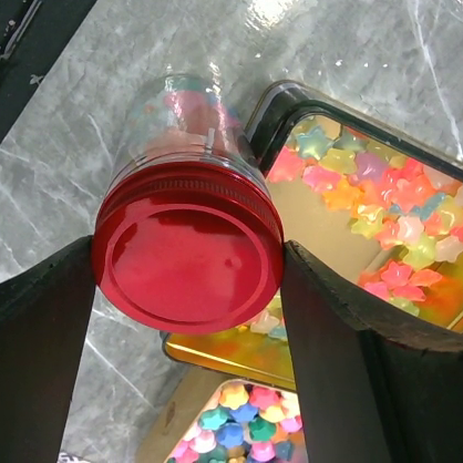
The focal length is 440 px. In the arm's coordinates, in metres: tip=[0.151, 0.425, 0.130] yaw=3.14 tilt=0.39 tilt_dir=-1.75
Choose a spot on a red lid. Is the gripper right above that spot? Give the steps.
Red lid: pixel (187, 242)
Spot straight below the gripper: (186, 249)
Gap right in the image ~ 0.000 m
Gap up in the image ~ 0.009 m
Image right, in the arm's axes = (cos(yaw), sin(yaw)) = (cos(3.14), sin(3.14)) = (-1.000, 0.002)
Image up, in the arm's axes = (-sin(yaw), cos(yaw)) = (-0.002, -1.000)
Move = gap right * image right + gap up * image up = 0.000 * (-1.000, 0.002) + 0.009 * (-0.002, -1.000) = (0.000, -0.009) m
Goal = tip + move = (0.151, 0.425) + (0.000, -0.009) = (0.151, 0.416) m
Distance to move = sqrt(0.000**2 + (-0.009)**2) = 0.009 m
Lined up (within 0.02 m)? 0.009 < 0.02, so yes
